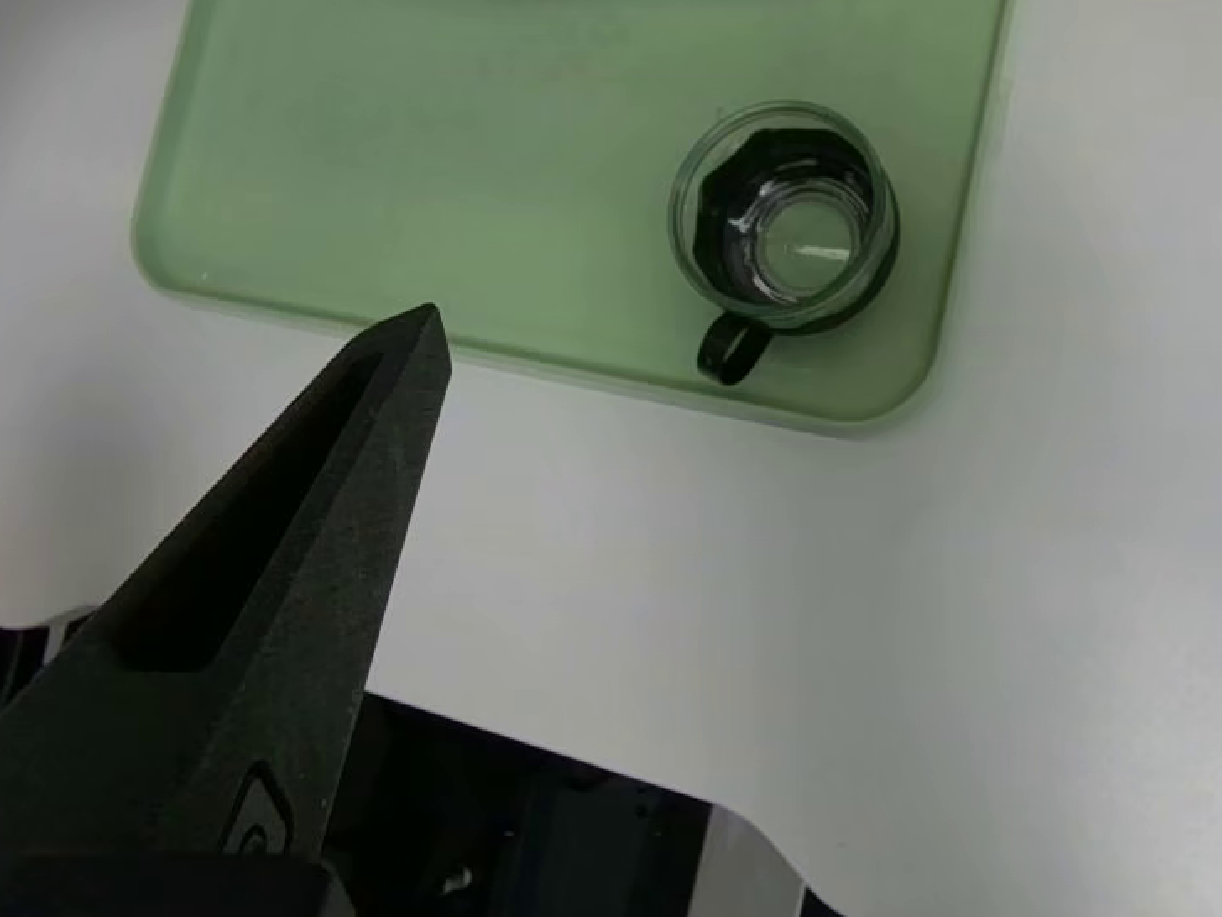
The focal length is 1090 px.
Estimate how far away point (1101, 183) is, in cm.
39.0
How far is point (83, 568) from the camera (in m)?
0.497
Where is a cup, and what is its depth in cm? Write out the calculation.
Position in the image: (781, 214)
Endpoints: (760, 107), (807, 334)
Size in pixels = sqrt((807 - 760)**2 + (334 - 107)**2) = 232 px
Actual size ~ 8.0 cm
Depth = focal length * actual size / size in pixels = 1090 * 8.0 / 232 = 37.6 cm
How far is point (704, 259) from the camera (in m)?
0.385
